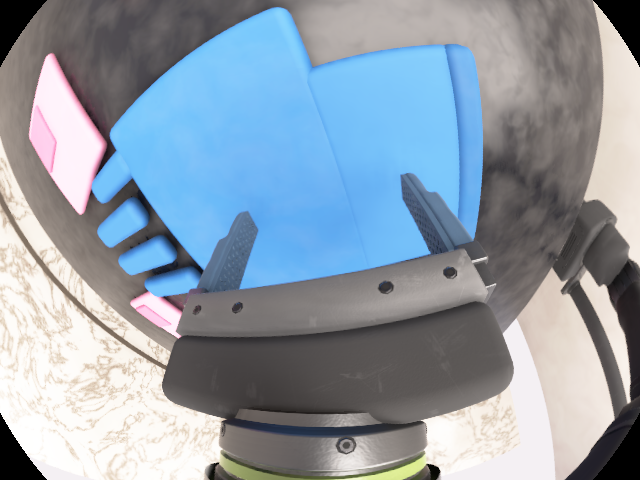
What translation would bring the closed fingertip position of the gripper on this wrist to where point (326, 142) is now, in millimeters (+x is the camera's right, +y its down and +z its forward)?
(2, -50, 6)

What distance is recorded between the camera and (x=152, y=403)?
2.373ft

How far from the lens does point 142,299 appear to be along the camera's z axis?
354mm

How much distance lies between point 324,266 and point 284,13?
247mm

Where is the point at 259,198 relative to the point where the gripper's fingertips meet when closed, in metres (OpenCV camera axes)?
(-0.058, -0.012, 0.040)

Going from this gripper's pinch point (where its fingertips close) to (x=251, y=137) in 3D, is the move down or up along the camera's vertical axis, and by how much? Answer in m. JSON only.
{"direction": "up", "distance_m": 0.055}

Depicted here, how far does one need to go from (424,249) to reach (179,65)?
300 millimetres

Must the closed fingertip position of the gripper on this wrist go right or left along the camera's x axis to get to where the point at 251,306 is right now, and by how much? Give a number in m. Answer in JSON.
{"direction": "left", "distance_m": 0.026}

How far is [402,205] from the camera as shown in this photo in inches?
7.61

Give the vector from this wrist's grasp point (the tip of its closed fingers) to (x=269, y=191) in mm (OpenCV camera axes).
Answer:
(-47, -17, 36)

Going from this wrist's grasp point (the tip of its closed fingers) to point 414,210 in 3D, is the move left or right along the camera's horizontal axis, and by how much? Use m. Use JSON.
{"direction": "right", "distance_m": 0.052}

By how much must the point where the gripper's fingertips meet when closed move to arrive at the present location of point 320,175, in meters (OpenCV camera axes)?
(-0.002, -0.028, 0.025)

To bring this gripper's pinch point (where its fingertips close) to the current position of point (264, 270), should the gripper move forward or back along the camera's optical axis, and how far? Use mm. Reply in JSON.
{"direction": "forward", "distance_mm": 105}

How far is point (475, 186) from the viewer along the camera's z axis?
6.67 inches

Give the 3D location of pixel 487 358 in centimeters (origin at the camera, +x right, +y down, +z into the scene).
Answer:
(3.9, 2.8, 3.6)

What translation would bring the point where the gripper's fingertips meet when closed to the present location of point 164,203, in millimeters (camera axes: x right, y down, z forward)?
(-172, -14, 42)

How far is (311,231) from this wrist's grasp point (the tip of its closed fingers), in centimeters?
6.8

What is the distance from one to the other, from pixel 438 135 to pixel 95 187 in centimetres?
38.6

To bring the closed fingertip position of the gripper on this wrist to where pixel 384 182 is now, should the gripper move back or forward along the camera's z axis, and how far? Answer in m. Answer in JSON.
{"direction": "forward", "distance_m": 0.027}

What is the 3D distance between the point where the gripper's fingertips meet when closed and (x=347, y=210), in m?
0.052
